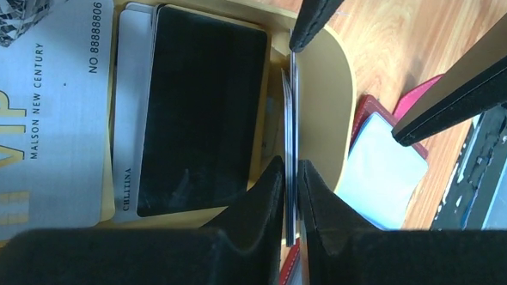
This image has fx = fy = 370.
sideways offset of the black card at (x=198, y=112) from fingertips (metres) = 0.040 left
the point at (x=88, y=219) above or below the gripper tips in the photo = below
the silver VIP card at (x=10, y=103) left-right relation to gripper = left
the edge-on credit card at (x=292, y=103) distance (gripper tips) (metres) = 0.031
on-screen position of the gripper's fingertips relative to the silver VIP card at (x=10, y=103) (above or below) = below
